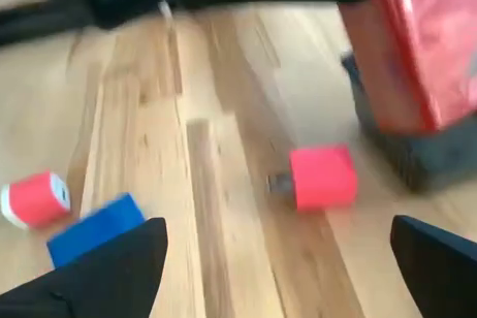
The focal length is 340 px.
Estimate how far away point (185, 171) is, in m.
0.27
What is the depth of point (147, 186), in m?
0.26
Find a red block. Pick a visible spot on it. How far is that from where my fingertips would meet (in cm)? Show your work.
Where the fingertips would meet: at (286, 229), depth ≈ 10.9 cm
Red block: at (324, 176), depth ≈ 20.8 cm
Ahead = object depth − fingertip depth = 20.8 − 10.9 = 9.9 cm
Right of the fingertips ≈ 3.3 cm
Down from the fingertips ≈ -1.6 cm
Straight-line distance = √(ahead² + right² + down²) = √(9.9² + 3.3² + (-1.6)²) = 10.6 cm
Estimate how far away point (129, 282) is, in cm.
7.9
